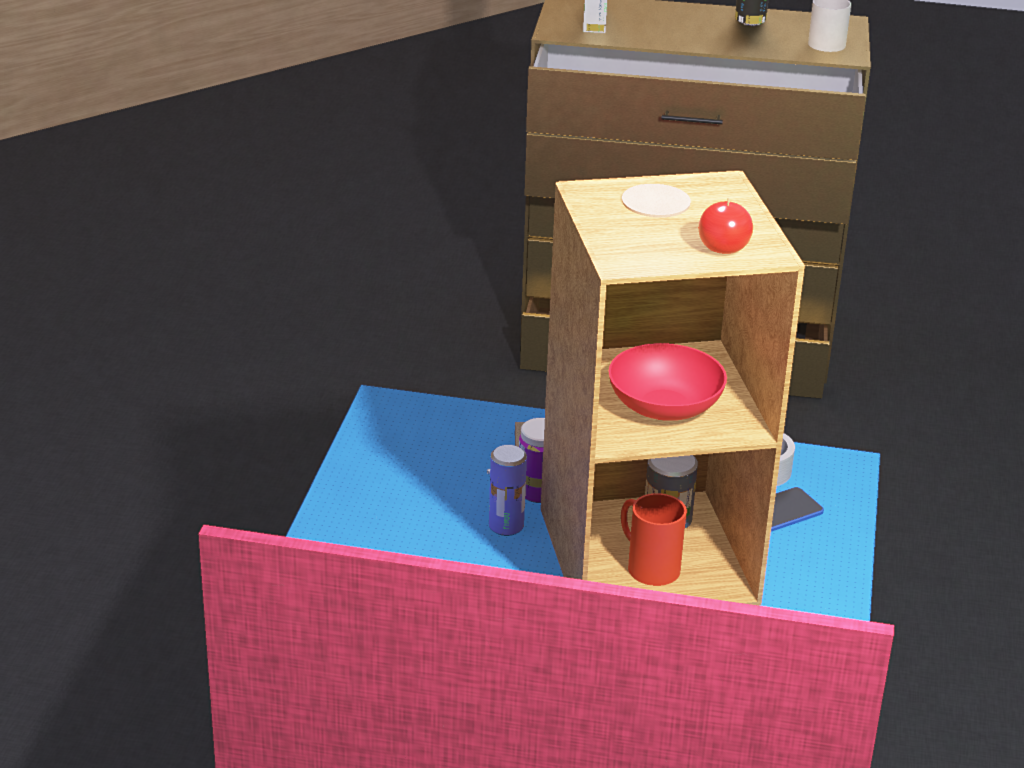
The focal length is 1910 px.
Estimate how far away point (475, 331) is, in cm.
495.0
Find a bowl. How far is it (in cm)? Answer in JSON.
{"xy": [667, 380], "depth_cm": 269.7}
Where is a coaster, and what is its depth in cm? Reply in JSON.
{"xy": [656, 200], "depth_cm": 257.6}
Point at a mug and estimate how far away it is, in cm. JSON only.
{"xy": [655, 538], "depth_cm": 271.1}
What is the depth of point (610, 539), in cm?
284.7
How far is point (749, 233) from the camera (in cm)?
243.5
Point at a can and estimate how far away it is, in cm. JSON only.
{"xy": [507, 490], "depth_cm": 280.9}
